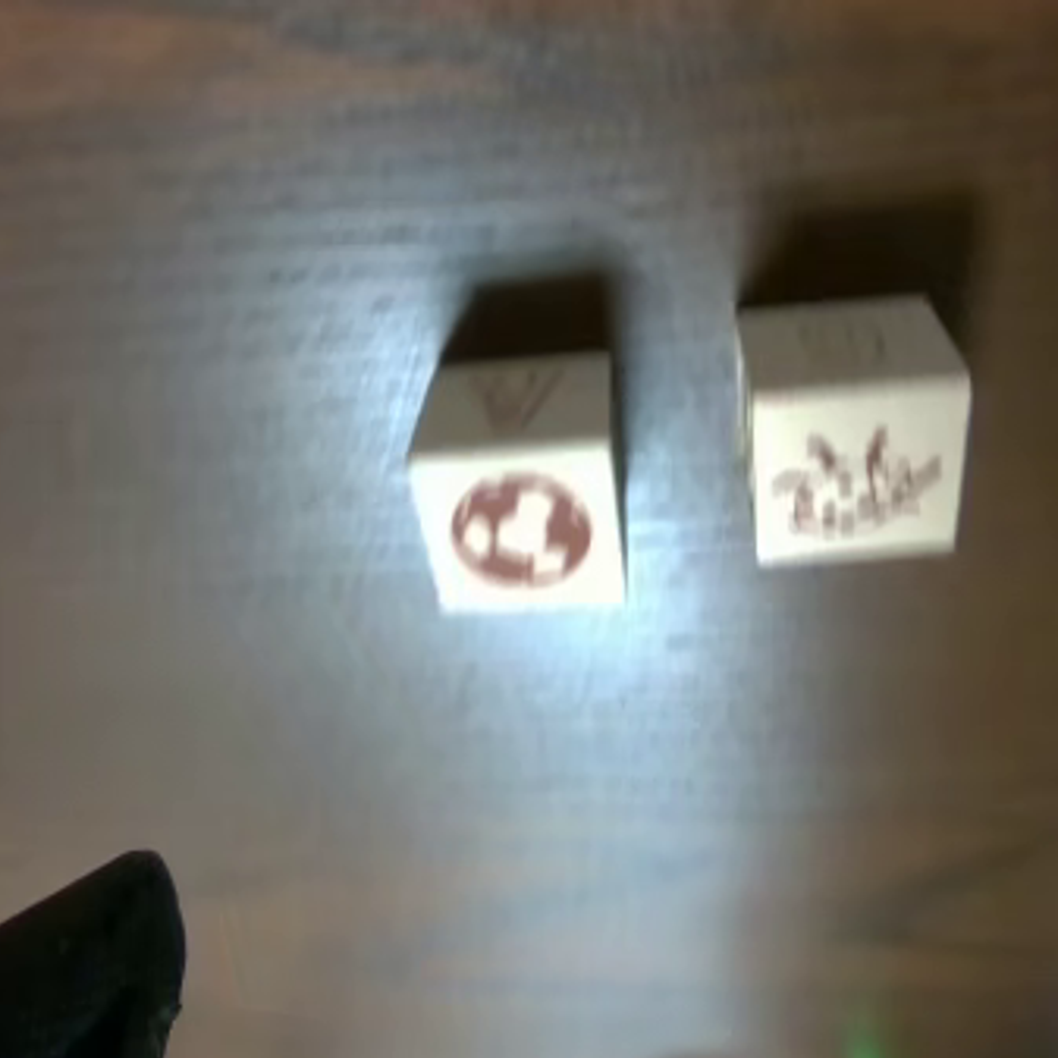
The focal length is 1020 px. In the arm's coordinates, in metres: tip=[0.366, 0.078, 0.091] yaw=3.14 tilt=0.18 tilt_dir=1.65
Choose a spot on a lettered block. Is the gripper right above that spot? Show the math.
Lettered block: pixel (513, 441)
Going straight down, the gripper lands at: (607, 519)
Gap right in the picture ≈ -0.014 m
Gap up in the picture ≈ 0.012 m
Picture right, in the arm's axes = (cos(yaw), sin(yaw)) = (cos(3.14), sin(3.14)) = (-1.000, 0.002)
Picture up, in the arm's axes = (-sin(yaw), cos(yaw)) = (-0.002, -1.000)
Move = gap right × picture right + gap up × picture up = -0.014 × (-1.000, 0.002) + 0.012 × (-0.002, -1.000) = (0.014, -0.012) m
Target = tip + move = (0.366, 0.078) + (0.014, -0.012) = (0.380, 0.066) m
Distance to move = √(0.014² + (-0.012)²) = 0.018 m
Lined up (within 0.02 m)? 0.018 < 0.02, so yes
